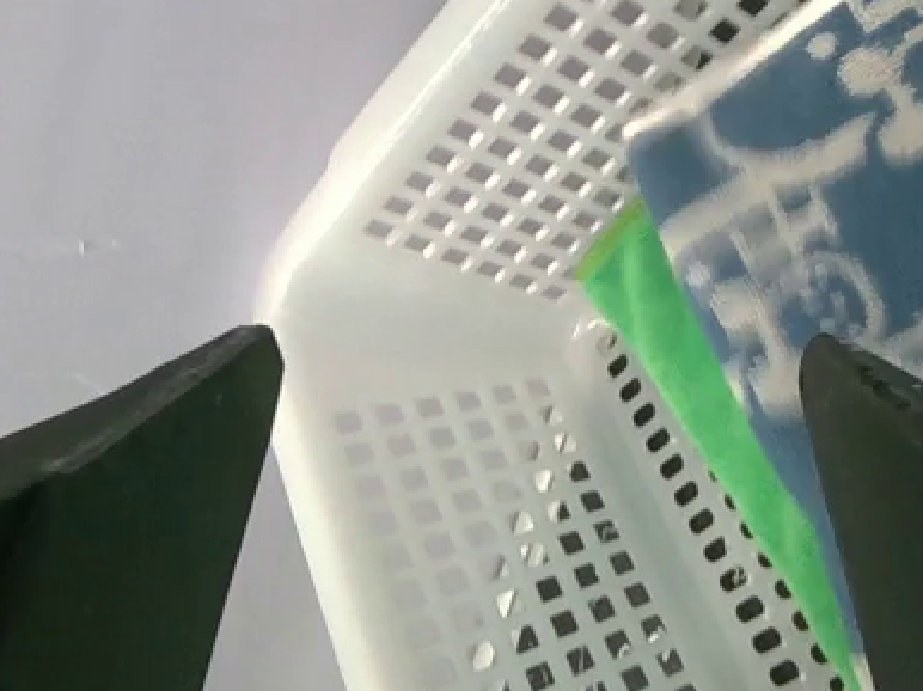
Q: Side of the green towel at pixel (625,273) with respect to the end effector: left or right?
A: Right.
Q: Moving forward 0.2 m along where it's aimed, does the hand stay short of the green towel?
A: No.
